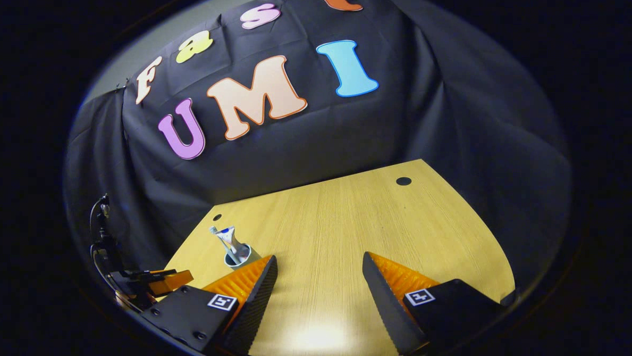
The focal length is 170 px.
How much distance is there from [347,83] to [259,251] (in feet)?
2.24

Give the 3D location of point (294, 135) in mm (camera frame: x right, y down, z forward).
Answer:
(-79, -180, 612)

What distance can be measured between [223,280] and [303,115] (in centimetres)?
59.0

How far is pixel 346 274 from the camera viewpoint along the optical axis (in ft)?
0.95

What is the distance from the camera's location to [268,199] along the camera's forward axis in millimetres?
722

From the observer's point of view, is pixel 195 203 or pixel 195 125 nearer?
pixel 195 125

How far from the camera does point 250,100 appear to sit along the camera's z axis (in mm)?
538

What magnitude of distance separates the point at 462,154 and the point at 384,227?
0.63m

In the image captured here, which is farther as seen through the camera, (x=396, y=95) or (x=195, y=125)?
(x=195, y=125)

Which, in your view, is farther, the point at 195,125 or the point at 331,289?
the point at 195,125

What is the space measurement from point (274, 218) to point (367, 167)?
0.43 metres

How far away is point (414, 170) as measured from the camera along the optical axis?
55.4 centimetres

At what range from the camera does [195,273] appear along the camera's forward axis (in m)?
0.39

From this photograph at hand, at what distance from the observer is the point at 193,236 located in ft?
2.05

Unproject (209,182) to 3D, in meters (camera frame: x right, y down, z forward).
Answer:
(-0.528, 0.017, 0.724)

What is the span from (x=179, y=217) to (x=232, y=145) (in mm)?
750

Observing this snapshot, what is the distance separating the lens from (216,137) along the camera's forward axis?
23.92 inches

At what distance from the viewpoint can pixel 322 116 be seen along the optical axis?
57.2 cm

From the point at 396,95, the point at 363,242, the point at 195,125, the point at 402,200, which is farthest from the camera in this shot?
the point at 195,125

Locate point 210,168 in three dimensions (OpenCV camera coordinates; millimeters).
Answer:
(-491, -54, 686)

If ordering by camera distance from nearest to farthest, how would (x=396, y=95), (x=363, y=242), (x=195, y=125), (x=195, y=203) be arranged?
1. (x=363, y=242)
2. (x=396, y=95)
3. (x=195, y=125)
4. (x=195, y=203)

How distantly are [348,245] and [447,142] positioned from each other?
0.65m

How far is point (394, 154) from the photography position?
25.19 inches
